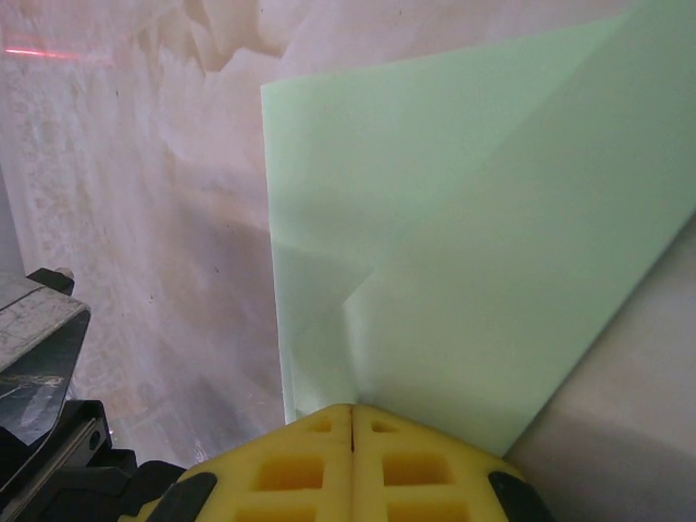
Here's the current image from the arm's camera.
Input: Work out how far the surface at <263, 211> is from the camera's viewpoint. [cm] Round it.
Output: 11
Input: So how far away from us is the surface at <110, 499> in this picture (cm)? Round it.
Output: 11
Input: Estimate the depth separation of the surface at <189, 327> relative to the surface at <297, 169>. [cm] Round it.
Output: 7
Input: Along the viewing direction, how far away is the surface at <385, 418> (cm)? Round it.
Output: 8
